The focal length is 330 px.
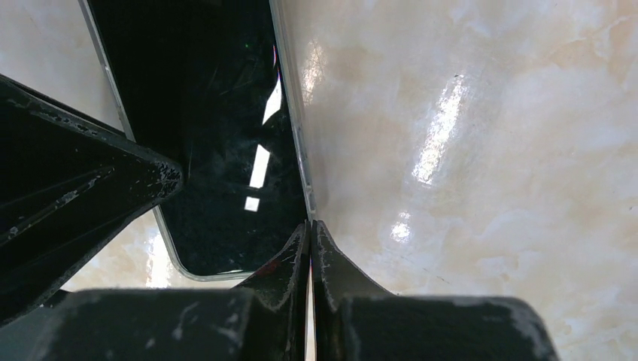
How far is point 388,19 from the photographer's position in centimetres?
12.5

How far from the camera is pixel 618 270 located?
6.02 inches

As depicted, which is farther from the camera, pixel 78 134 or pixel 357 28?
pixel 357 28

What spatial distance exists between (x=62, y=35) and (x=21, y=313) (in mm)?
117

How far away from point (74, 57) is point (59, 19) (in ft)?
0.050

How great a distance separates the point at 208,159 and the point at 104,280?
112mm

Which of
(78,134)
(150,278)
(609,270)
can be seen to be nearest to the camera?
(78,134)

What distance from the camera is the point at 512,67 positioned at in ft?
0.416

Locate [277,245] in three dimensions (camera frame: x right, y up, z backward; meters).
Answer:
(-0.020, -0.030, -0.157)

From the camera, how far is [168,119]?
0.138 m

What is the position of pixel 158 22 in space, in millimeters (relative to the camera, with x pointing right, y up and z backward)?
(-63, 62, -126)

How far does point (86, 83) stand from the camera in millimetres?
147

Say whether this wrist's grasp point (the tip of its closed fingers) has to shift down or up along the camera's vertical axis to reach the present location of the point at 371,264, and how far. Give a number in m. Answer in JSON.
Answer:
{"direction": "down", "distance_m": 0.021}

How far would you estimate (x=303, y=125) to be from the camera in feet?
0.472

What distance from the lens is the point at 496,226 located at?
0.496 ft

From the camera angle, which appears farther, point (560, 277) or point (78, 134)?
point (560, 277)

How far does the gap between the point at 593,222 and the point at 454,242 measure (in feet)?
0.201

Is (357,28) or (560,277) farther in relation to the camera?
(560,277)

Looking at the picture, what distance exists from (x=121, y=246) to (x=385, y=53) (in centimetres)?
16.9

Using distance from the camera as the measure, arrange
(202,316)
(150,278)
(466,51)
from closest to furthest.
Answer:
(202,316) < (466,51) < (150,278)

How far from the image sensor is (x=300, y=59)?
0.134 meters

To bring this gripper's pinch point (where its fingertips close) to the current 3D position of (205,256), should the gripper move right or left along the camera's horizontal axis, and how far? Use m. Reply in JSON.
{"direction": "left", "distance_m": 0.053}

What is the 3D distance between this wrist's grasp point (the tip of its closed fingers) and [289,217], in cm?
1.1

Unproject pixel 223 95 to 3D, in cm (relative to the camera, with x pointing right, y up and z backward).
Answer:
(-3.9, 3.6, -13.4)

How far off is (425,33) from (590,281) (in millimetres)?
143

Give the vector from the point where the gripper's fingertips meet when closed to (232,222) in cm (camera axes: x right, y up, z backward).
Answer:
(-3.7, 0.2, -0.5)

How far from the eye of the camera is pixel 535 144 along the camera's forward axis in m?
0.136
